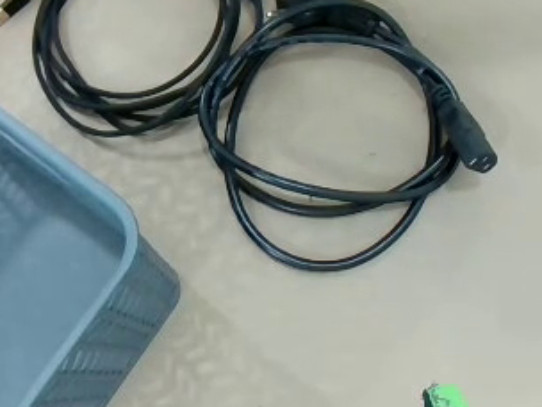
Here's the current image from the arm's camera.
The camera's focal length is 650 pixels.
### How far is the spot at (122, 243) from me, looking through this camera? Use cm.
39.2 cm

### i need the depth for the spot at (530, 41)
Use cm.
40.5 cm

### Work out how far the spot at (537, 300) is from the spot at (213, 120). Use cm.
22.5 cm

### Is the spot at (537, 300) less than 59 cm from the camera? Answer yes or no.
Yes

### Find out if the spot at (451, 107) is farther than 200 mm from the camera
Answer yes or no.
Yes

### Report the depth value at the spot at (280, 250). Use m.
0.381 m

